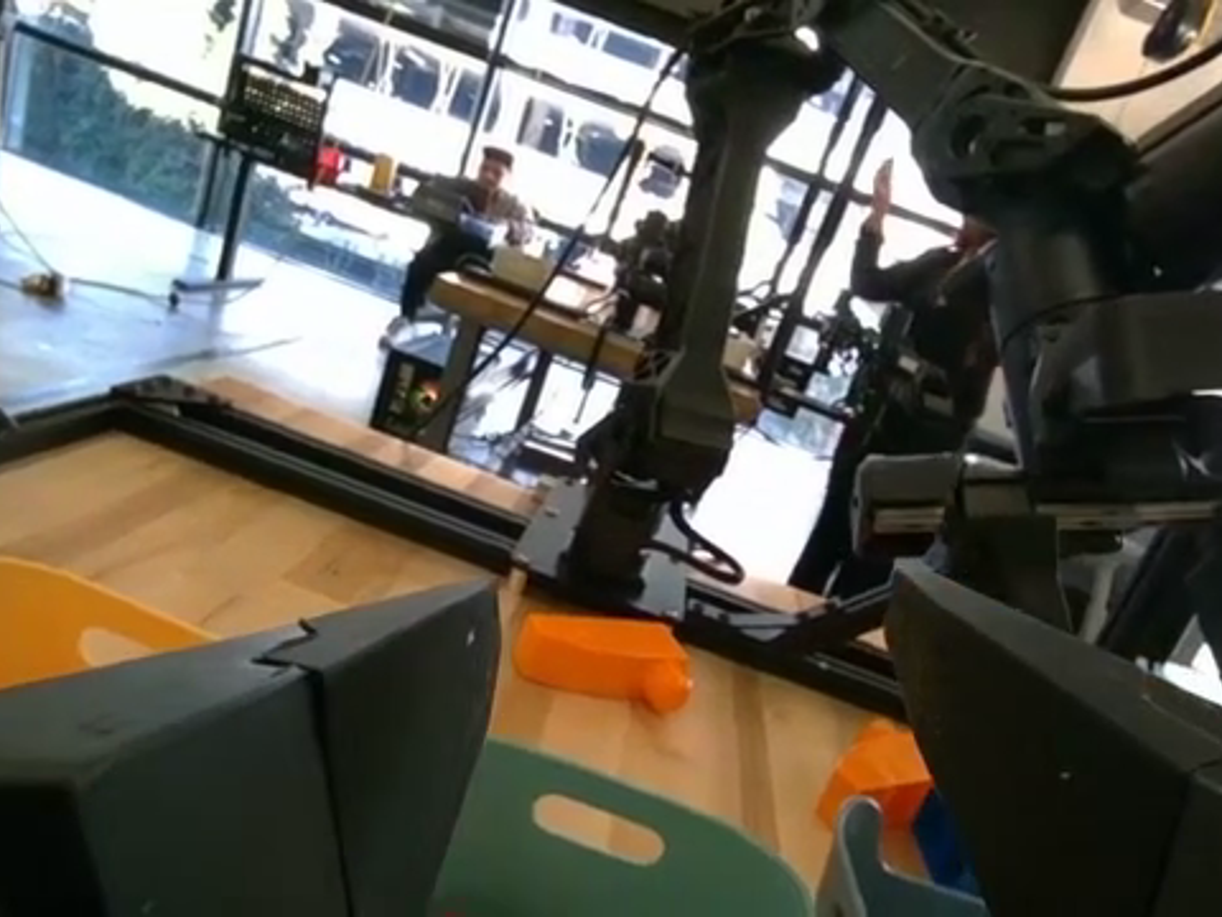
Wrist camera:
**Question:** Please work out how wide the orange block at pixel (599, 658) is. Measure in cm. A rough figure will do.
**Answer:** About 5 cm

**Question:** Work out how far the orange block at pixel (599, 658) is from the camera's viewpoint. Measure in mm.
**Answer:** About 485 mm

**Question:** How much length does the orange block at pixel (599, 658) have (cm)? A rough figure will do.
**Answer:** About 10 cm

